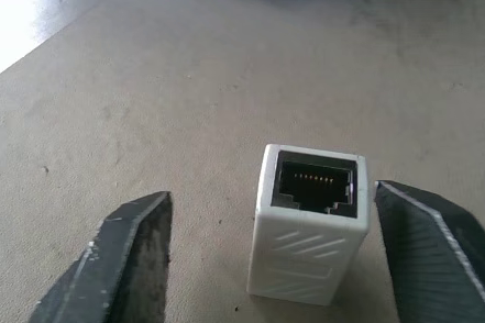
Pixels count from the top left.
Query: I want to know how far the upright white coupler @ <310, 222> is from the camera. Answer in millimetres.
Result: About 78mm from the camera.
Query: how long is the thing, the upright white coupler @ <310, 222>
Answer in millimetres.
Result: Somewhere around 36mm.
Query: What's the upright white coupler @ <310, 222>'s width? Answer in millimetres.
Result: Roughly 21mm.
